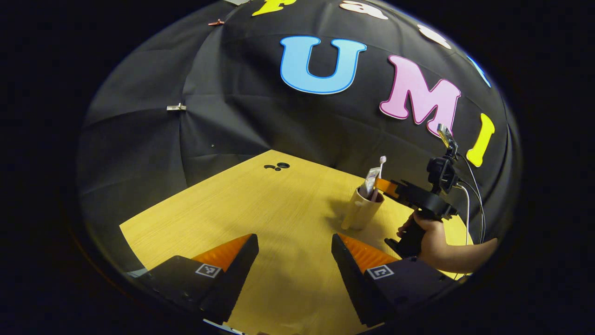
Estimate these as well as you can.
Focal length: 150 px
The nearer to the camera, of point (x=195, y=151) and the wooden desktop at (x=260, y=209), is the wooden desktop at (x=260, y=209).
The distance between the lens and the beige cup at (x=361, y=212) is 0.31 meters.
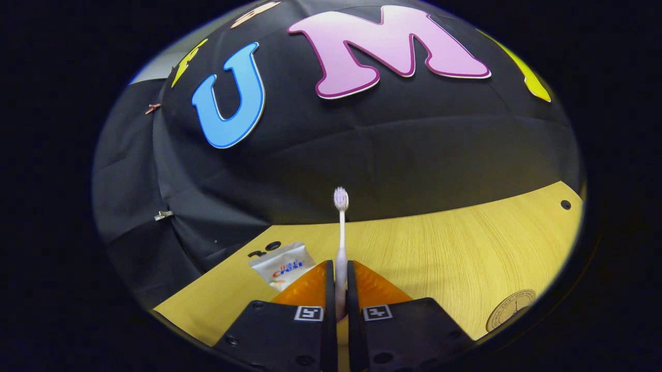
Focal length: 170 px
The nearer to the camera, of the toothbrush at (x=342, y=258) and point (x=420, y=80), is the toothbrush at (x=342, y=258).
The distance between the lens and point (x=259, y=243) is 0.48 meters.
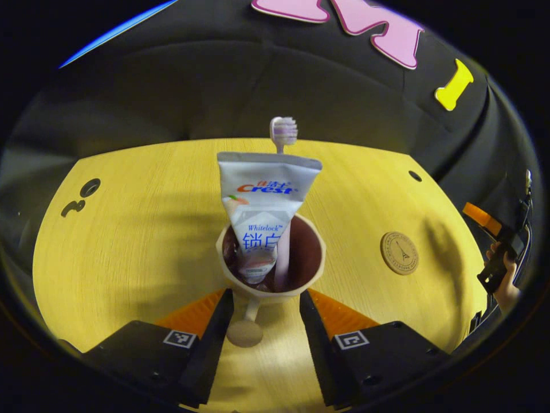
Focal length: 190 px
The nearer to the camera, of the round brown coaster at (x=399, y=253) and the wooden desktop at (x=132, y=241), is the wooden desktop.
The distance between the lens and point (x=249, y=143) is 0.37 meters.
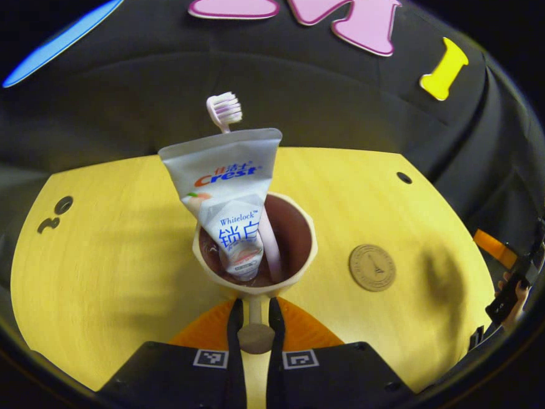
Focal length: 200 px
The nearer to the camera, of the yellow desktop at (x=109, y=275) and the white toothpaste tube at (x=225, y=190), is the white toothpaste tube.
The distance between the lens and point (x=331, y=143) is 0.46 meters.
